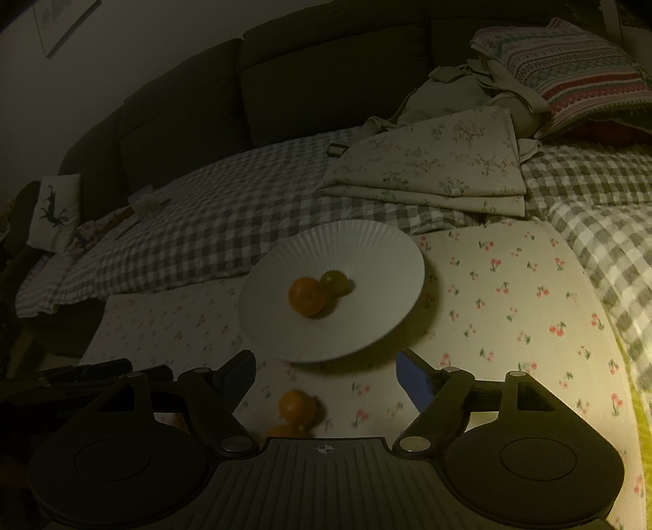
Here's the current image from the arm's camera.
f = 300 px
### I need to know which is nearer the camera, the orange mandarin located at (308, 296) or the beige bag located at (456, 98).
orange mandarin

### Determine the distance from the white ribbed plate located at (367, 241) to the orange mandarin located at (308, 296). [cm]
10.8

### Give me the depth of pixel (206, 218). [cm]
49.5

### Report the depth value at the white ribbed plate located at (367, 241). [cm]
37.5

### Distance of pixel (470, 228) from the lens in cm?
33.7

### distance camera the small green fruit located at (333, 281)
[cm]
34.4

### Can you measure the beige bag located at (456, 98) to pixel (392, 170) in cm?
25.8

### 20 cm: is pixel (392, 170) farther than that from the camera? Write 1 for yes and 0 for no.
1

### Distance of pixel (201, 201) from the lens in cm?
57.4

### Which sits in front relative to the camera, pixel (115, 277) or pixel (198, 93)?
pixel (115, 277)

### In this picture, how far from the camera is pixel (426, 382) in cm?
9.5

